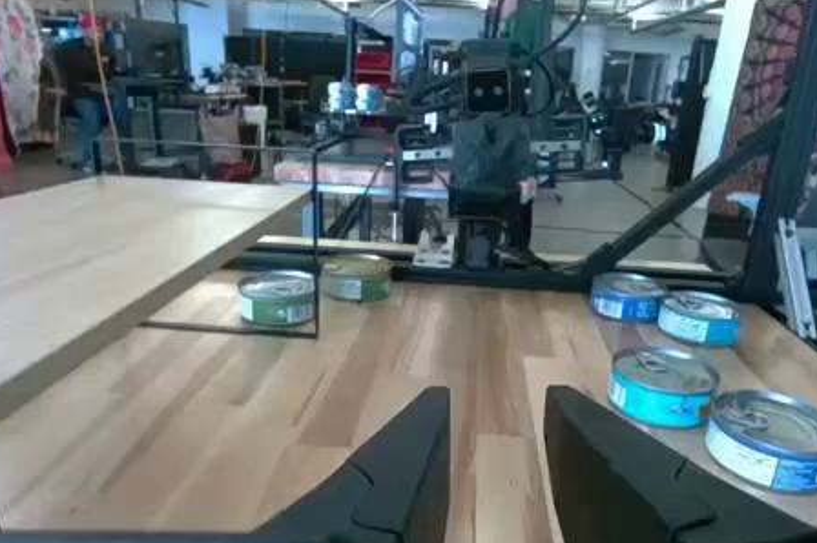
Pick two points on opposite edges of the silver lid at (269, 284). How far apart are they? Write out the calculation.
Actual span ≈ 7.4 cm
Opposite edges: (239, 284), (312, 284)
Span in the image = 312 - 239 = 73 px
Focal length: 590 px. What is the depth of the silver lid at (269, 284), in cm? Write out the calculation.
Distance from the camera = focal length × actual span / span in the image = 590 × 7.4 / 73 = 59.8 cm
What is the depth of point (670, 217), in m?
0.719
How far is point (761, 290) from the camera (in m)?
0.744
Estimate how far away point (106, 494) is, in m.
0.353
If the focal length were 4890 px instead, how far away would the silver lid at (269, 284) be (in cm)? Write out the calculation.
Distance from the camera = focal length × actual span / span in the image = 4890 × 7.4 / 73 = 495.7 cm
